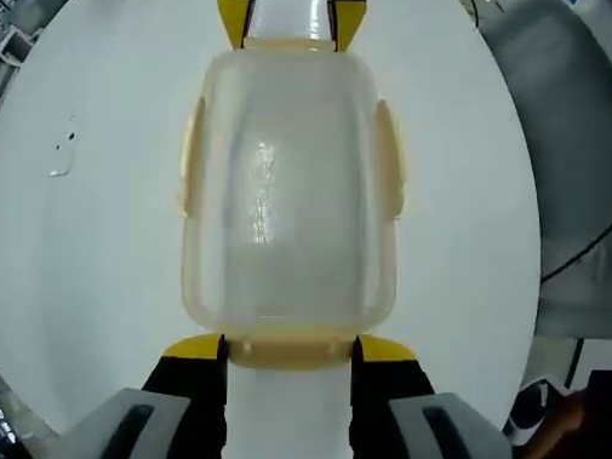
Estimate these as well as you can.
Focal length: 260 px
what is distance of pixel 130,385 to the camera
In millimeters, please. Answer: about 189 mm
In this image, which is closer: pixel 181,236 or pixel 389,11? Answer: pixel 181,236
Give the depth of pixel 309,351 relative to the camera. In millimeters, please. Answer: about 110 mm
camera to pixel 270,431 distance pls
In millimeters, please. Answer: about 186 mm
Camera distance of pixel 499,224 in millimeters? Answer: about 205 mm
What is the distance between the camera and pixel 423,66 in millimeters? Answer: about 226 mm
